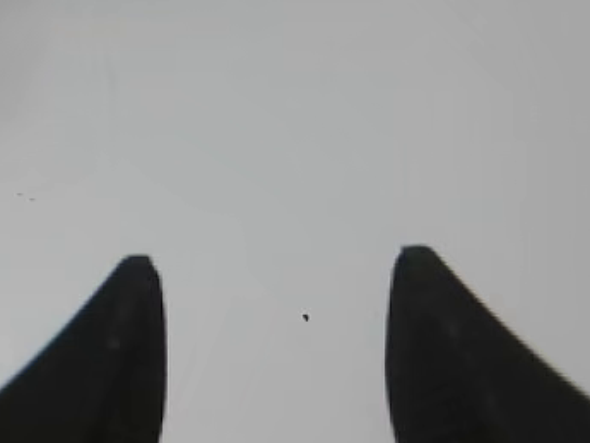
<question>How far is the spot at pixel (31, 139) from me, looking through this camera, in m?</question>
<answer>about 0.416 meters</answer>
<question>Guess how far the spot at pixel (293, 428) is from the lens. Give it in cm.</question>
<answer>about 34.5 centimeters</answer>
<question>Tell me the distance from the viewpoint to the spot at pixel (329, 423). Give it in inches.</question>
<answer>about 13.6 inches</answer>
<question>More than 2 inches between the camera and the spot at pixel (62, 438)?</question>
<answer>yes</answer>
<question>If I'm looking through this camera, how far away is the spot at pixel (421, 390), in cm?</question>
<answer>about 10.4 centimeters</answer>
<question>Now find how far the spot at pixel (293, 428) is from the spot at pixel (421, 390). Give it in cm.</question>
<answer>about 25.0 centimeters</answer>
